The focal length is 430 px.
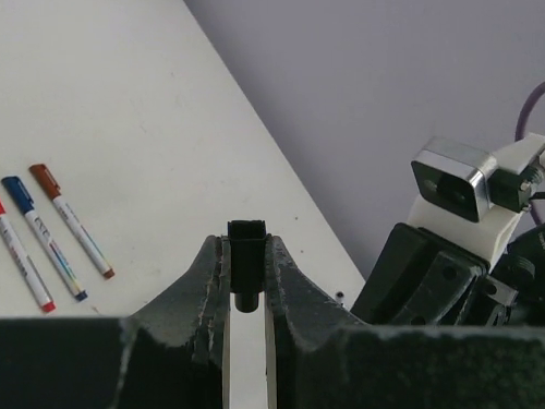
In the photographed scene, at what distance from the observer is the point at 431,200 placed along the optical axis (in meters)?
0.264

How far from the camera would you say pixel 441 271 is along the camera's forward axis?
24.2cm

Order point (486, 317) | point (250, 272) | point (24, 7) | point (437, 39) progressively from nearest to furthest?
point (250, 272) → point (486, 317) → point (24, 7) → point (437, 39)

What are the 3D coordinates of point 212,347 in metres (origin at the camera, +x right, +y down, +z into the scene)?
(-0.010, 0.024, 0.072)

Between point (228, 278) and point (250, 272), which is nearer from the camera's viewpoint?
point (228, 278)

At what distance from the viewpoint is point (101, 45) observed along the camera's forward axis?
590 mm

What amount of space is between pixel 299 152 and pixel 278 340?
0.765 metres

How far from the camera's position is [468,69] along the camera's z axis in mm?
650

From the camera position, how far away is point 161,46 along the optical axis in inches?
27.30

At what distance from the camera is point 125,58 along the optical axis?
2.023 ft

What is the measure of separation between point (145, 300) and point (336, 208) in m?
0.456

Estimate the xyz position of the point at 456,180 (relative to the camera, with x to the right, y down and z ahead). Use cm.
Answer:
(9.9, -1.3, 23.6)

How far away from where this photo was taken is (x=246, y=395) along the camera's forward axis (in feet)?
1.624

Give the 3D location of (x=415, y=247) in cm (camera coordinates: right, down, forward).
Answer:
(8.5, 2.5, 25.8)

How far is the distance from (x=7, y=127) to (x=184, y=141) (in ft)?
0.806

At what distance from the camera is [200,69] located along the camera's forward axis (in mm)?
746

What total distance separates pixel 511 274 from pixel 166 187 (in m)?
0.404

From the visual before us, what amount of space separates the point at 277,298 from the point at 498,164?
0.634ft

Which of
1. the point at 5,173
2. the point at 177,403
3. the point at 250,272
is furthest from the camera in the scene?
the point at 5,173

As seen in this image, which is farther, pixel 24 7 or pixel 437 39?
pixel 437 39

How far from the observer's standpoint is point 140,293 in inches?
17.90

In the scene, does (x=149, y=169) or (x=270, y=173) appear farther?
(x=270, y=173)

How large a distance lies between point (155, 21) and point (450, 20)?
1.559ft
